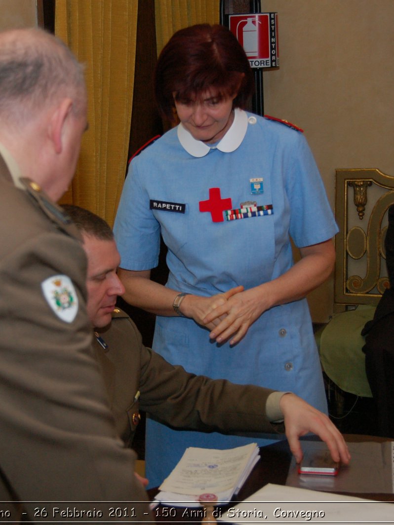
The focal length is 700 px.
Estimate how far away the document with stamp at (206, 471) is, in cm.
142.3
